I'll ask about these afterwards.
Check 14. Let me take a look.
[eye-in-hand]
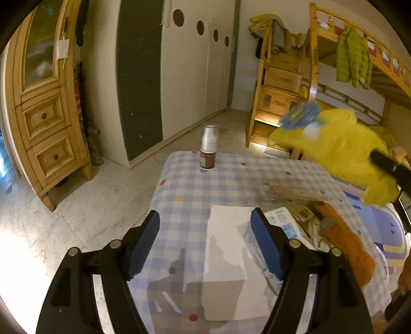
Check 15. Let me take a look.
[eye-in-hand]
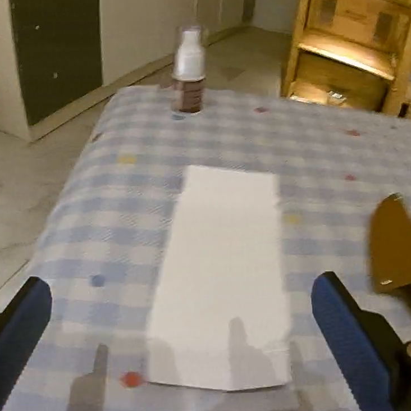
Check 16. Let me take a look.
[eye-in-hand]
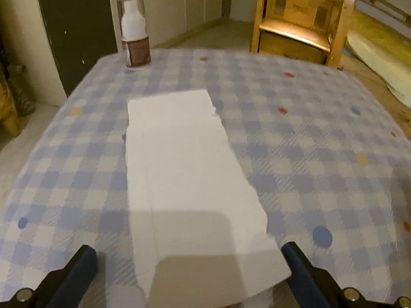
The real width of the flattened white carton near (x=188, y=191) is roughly 0.08 m.
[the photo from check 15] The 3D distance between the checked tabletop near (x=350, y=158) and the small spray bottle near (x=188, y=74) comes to 0.19 m.
